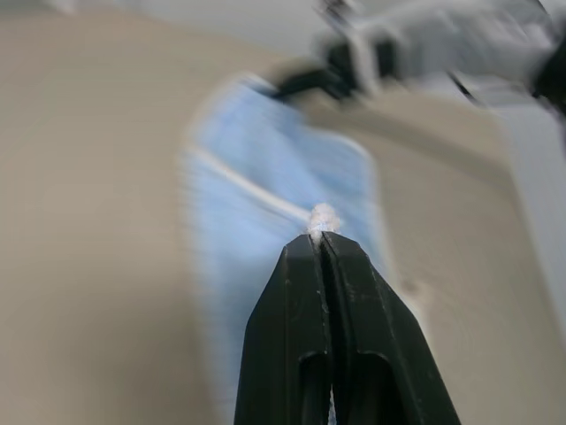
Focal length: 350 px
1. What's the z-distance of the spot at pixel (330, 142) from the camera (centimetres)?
35 centimetres
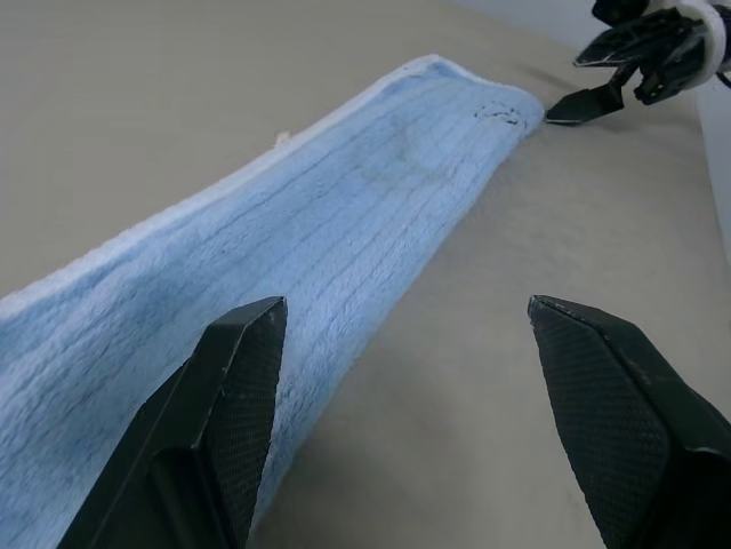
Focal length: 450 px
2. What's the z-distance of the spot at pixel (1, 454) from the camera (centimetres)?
11 centimetres
